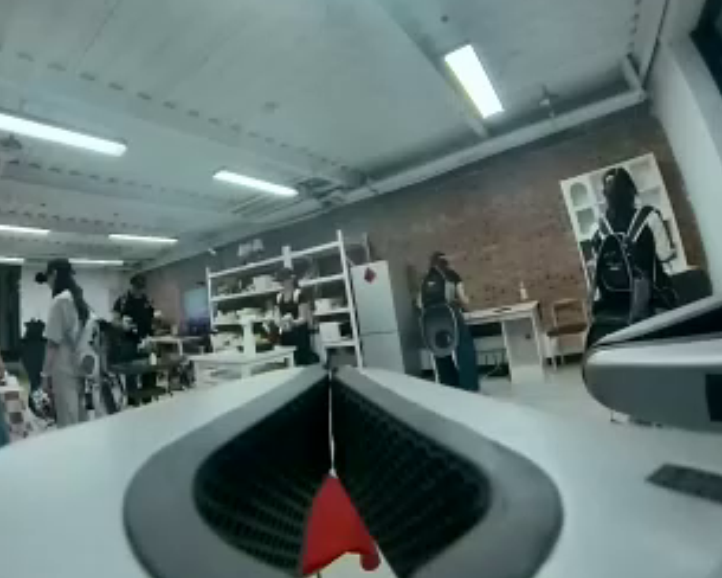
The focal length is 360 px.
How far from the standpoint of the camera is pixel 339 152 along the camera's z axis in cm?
426.4

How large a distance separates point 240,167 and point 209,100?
5.159 ft

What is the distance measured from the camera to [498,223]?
166.28 inches

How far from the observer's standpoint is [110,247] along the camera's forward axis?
16.388 feet

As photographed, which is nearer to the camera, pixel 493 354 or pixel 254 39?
pixel 254 39

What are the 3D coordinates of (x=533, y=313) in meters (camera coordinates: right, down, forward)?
(1.810, 0.315, 3.712)

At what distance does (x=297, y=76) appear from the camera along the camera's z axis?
8.320 ft

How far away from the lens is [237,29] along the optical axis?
6.030 ft

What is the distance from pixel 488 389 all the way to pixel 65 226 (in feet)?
19.880

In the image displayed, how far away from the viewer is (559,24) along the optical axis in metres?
2.288

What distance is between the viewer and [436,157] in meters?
4.555

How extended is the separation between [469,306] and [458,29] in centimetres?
318.3

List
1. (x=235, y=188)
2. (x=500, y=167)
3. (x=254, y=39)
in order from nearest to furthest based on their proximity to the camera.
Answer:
(x=254, y=39), (x=500, y=167), (x=235, y=188)

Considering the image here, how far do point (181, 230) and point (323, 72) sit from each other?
4.128 meters

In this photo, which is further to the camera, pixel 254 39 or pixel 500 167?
pixel 500 167

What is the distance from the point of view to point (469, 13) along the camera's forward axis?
2.051m

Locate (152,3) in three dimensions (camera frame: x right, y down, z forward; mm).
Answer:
(-1221, -1601, 1429)

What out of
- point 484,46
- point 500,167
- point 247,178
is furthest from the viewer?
point 500,167

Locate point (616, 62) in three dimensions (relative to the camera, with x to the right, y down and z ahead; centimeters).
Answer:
(290.6, -226.8, 298.4)

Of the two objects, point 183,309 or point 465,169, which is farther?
point 183,309

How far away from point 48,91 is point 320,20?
2.002 meters

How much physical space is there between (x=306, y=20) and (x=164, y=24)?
950mm

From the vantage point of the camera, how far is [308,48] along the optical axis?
2.198m
